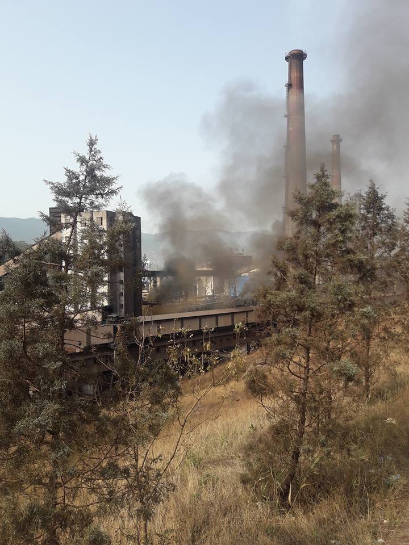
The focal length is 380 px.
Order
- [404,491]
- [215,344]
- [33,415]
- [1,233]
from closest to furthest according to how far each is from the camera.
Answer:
[33,415] < [1,233] < [404,491] < [215,344]

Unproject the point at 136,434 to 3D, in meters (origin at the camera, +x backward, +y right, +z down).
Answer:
(-3.92, -0.71, 1.67)

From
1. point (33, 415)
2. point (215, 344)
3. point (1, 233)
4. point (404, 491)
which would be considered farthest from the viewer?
point (215, 344)

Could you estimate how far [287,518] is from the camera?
16.4ft

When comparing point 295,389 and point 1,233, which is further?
point 295,389

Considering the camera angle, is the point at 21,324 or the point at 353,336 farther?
the point at 353,336

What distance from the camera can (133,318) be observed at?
443 cm

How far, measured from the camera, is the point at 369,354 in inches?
358

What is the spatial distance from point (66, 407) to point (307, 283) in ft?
12.1

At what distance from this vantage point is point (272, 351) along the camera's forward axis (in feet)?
18.5

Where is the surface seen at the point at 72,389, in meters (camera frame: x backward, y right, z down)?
(-4.05, -1.41, 1.24)

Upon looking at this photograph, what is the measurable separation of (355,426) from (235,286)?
2849 cm

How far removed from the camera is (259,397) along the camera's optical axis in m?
5.69

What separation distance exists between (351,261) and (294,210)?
1.29 m

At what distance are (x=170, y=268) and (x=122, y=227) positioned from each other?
3069 centimetres

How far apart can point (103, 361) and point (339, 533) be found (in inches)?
135

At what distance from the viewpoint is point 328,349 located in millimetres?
5730

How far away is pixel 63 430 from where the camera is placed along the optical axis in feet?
12.2

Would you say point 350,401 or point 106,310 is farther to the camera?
point 350,401

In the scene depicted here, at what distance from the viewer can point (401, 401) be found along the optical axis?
873cm

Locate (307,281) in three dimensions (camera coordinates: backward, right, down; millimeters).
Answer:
(-5676, 1529, 131)

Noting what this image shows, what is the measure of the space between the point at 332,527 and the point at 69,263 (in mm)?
4512

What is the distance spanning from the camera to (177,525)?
4969mm
